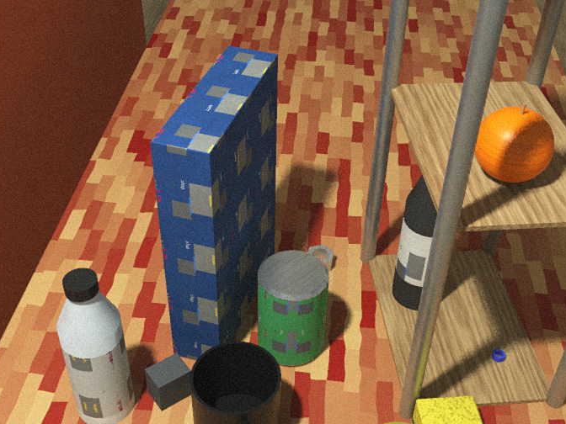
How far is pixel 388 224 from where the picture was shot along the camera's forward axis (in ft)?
3.288

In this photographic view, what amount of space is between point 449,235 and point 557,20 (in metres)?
0.293

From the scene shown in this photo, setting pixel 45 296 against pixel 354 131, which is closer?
pixel 45 296

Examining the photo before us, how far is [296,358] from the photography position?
803 mm

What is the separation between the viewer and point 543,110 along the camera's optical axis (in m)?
0.754

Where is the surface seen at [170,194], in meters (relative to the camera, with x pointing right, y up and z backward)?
(-0.101, 0.016, -0.675)

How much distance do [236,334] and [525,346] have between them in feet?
1.074

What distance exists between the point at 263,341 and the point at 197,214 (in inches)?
7.75

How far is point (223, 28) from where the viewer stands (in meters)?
1.442

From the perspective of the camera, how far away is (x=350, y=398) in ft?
2.569

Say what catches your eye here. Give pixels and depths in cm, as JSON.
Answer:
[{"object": "box", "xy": [217, 197], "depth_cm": 67.7}, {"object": "can", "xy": [292, 306], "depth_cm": 75.0}, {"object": "block", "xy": [168, 381], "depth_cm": 74.9}, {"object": "bottle", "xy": [94, 351], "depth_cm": 68.0}]

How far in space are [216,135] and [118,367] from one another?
0.244 meters

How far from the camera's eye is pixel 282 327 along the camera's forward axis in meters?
0.772

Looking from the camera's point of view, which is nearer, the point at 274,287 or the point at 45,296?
the point at 274,287

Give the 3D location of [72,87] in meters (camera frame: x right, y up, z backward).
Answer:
(-0.400, 0.238, -1.431)

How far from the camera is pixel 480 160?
25.43 inches

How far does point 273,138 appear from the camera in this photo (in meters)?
0.823

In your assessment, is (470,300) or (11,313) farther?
(11,313)
